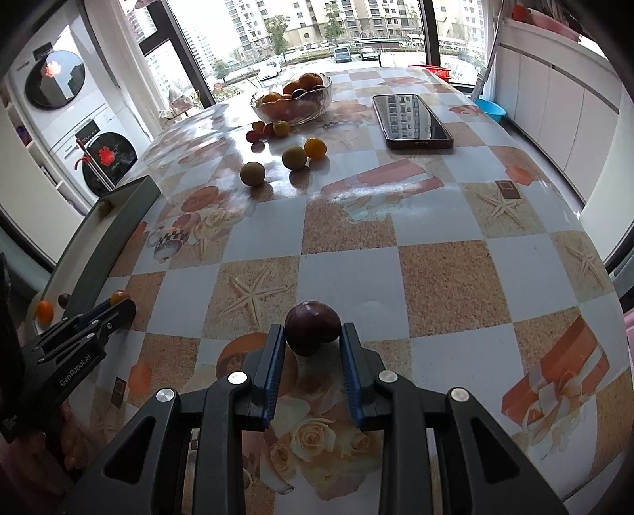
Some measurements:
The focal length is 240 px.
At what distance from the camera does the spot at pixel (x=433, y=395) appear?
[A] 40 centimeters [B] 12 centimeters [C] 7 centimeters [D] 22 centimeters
[C]
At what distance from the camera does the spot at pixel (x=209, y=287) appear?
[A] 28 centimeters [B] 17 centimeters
[B]
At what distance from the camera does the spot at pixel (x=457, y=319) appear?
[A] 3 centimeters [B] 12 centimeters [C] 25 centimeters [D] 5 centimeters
[B]
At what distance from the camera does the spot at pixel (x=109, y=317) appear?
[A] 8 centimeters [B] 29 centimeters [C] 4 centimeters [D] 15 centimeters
[D]
